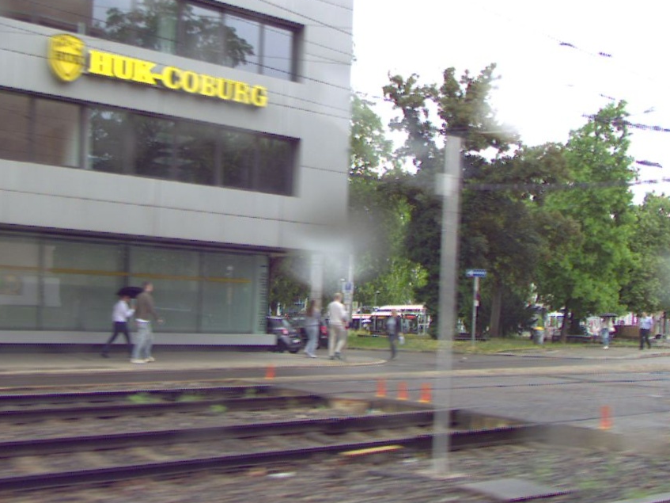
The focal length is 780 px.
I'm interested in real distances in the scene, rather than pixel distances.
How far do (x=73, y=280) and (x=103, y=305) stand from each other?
1.08 m

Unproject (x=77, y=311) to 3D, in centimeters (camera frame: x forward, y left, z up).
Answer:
(2090, 717, -157)

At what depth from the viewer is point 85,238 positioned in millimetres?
21161

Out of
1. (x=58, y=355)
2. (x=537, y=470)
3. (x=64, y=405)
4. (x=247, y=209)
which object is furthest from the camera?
(x=247, y=209)

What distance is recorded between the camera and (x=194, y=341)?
23.0 metres

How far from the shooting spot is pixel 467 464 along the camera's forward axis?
7765 millimetres

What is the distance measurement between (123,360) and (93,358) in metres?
0.72

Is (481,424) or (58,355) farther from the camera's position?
(58,355)

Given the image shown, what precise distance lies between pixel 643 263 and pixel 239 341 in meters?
42.0

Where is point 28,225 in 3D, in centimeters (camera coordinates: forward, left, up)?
(1802, 739, 65)

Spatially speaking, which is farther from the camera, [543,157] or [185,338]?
[543,157]

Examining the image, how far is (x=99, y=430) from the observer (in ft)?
26.2

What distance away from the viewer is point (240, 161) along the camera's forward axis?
2657 cm

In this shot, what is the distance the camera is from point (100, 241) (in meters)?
21.4

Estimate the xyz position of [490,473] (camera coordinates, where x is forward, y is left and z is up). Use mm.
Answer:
(7123, -1340, -1889)

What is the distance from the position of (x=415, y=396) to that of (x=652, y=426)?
340 centimetres

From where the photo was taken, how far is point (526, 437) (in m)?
10.3

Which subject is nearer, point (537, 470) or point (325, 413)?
point (537, 470)

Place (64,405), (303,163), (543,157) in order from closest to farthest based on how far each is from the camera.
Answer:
(64,405) < (303,163) < (543,157)

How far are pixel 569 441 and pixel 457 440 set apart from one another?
1638 millimetres

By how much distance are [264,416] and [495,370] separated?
32.6 ft

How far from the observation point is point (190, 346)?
22.8 m

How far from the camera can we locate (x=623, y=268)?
61146mm
